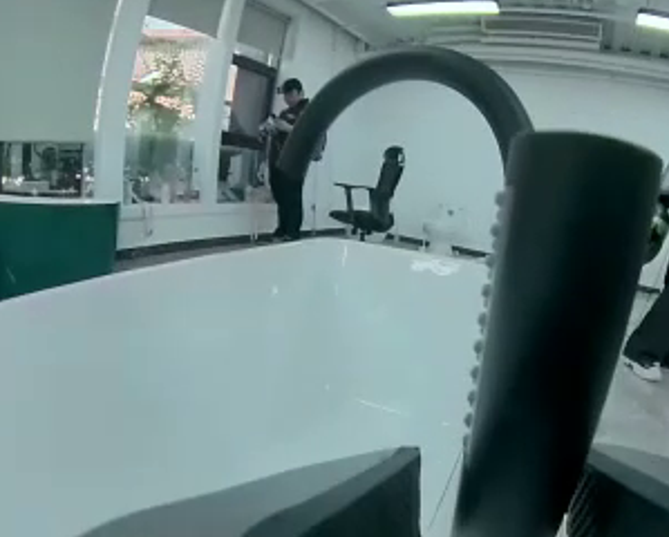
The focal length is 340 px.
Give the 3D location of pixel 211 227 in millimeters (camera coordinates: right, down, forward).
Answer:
(-1211, -398, 3522)

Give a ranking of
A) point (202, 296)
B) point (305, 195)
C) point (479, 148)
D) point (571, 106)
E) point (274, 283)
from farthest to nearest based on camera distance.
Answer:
point (305, 195) > point (479, 148) > point (571, 106) > point (274, 283) > point (202, 296)

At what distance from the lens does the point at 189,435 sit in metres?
0.693

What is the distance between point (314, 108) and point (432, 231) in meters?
3.620

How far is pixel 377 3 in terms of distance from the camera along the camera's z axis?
324.5cm

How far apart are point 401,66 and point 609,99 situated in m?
4.088

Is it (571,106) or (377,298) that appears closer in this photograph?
(377,298)

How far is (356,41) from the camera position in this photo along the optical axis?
4224mm

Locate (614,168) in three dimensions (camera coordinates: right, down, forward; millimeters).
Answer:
(46, -19, 43)

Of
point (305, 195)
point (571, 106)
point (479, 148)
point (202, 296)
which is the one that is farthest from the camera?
point (305, 195)

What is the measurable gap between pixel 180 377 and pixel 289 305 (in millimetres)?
337

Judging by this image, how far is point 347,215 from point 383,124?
1.805m

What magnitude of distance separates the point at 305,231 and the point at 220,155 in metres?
1.299

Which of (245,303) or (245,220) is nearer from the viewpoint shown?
(245,303)

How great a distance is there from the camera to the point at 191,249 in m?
3.384

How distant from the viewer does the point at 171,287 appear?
0.667 metres

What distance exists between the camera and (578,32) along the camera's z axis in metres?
2.340

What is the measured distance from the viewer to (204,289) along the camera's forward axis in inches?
28.90

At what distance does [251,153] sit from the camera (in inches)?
154.27

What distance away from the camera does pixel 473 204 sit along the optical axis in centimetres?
385.4

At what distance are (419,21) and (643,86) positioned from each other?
2703 millimetres

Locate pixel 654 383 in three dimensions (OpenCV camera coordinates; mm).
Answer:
(1596, 627, 1147)

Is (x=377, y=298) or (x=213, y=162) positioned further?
(x=213, y=162)
